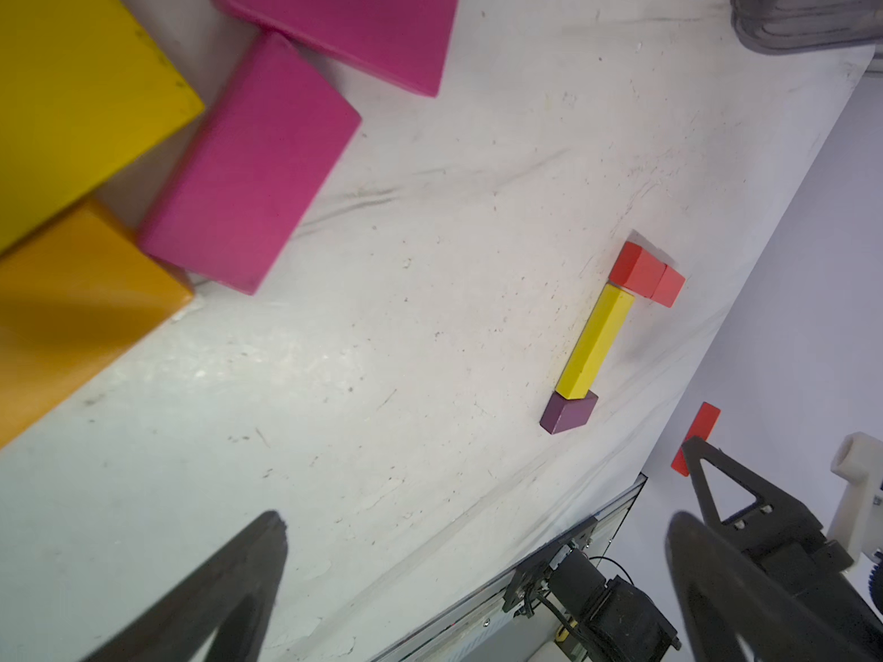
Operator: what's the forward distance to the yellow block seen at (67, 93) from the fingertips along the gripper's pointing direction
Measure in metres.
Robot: Still 0.023 metres.
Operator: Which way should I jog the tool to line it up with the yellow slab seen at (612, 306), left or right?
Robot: For the yellow slab seen at (612, 306), it's right.
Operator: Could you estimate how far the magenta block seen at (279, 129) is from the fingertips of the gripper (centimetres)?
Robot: Roughly 11.0 centimetres.
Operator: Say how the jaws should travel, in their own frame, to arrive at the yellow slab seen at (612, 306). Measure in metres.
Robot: In the end effector's own frame, reaching the yellow slab seen at (612, 306) takes a move of 0.098 metres right, 0.034 metres down and 0.195 metres forward.
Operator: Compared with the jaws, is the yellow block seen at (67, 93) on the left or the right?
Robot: For the yellow block seen at (67, 93), it's left.
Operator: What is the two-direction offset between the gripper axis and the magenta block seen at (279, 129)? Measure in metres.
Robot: The gripper should go 0.053 metres left and 0.084 metres up.
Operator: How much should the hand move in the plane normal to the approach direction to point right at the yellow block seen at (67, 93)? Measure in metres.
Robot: To center the yellow block seen at (67, 93) on the tool axis, the gripper moves 0.081 metres left and 0.091 metres up.
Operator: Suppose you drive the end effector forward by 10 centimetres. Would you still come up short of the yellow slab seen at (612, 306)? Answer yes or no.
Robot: yes
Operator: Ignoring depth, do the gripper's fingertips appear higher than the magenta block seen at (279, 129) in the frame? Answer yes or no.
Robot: No.
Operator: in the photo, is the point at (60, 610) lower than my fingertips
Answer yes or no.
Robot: Yes.
